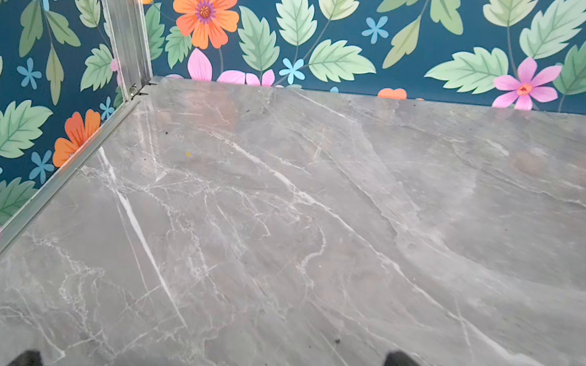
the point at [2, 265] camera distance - 20.3 centimetres
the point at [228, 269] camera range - 22.7 centimetres
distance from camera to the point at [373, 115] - 39.7 centimetres
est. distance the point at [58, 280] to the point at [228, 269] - 11.3 centimetres
